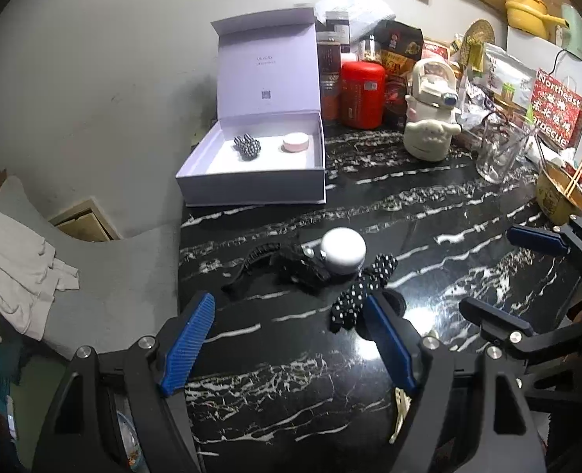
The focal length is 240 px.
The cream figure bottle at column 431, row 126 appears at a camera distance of 32 cm.
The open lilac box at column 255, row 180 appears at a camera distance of 32 cm.
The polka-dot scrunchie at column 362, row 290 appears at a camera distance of 22 cm.
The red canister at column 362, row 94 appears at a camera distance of 43 cm.
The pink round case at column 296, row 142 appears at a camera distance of 43 cm.
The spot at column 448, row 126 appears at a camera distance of 31 cm.
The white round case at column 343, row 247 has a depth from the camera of 24 cm.
